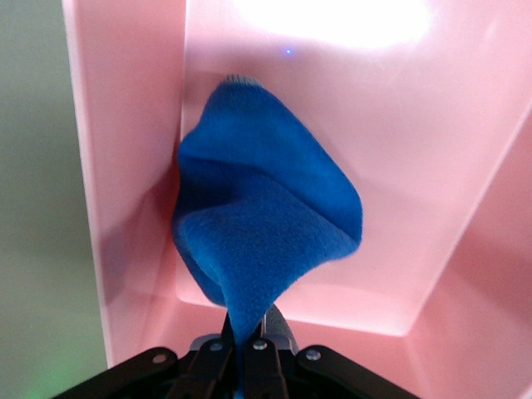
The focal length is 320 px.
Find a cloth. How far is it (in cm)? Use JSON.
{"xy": [261, 217], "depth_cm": 15.7}
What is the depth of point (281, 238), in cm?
14.7
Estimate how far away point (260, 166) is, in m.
0.194
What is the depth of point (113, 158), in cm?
14.6
